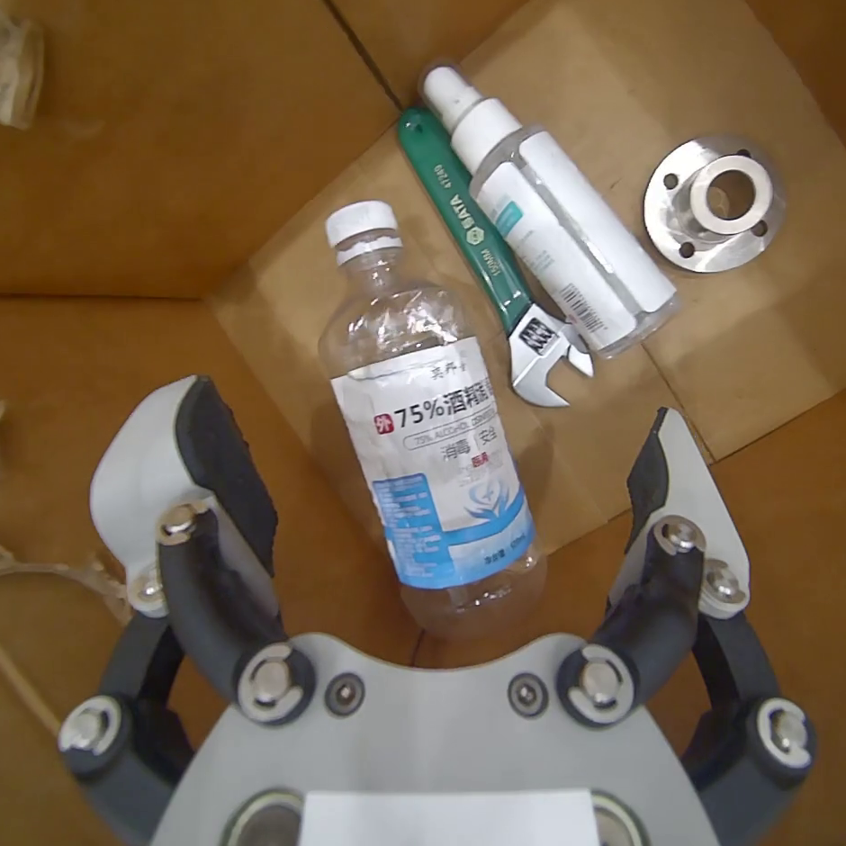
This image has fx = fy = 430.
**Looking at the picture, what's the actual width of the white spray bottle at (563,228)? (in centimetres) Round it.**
4 cm

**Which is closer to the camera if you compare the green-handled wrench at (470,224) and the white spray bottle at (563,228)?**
the white spray bottle

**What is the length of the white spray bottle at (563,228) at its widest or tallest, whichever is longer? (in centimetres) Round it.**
14 cm

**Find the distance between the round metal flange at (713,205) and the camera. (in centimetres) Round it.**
18 cm

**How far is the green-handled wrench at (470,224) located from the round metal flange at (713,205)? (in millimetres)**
106 mm

